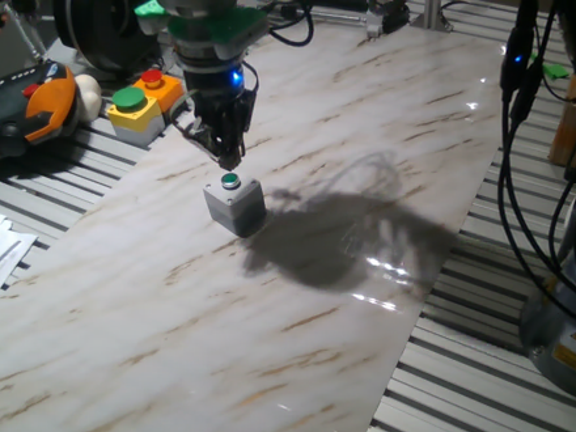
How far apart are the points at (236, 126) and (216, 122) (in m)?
0.038
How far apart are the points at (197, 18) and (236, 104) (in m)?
0.151
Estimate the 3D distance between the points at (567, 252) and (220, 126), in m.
0.473
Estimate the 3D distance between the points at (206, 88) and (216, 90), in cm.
1.3
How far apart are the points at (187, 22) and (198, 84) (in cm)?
7.9
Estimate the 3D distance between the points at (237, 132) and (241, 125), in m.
0.014
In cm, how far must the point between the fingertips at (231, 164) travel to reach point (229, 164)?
1.9
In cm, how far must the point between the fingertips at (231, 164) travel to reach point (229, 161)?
2.3
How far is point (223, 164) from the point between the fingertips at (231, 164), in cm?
2.4
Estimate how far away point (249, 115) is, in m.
0.862
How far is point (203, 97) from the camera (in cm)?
76.3
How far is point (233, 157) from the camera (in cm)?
88.4
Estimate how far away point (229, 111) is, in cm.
82.0
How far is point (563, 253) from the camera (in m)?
0.732
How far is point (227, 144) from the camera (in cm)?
84.2
